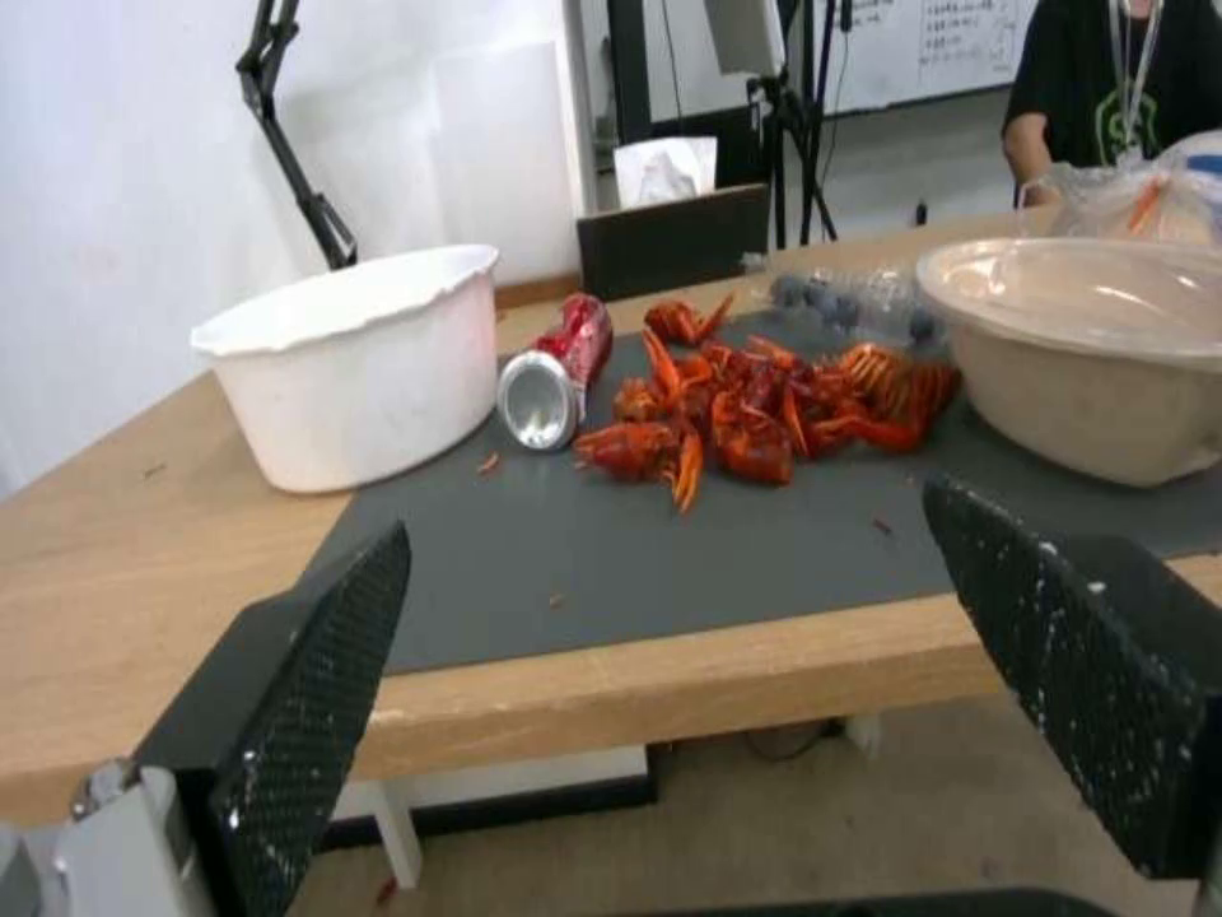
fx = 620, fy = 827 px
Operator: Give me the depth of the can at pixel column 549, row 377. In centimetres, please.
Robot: 41.4 centimetres
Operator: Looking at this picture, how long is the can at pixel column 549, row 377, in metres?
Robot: 0.129 metres
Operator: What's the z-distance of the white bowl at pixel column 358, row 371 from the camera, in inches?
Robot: 15.8 inches
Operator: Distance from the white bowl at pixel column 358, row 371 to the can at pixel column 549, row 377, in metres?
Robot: 0.123 metres
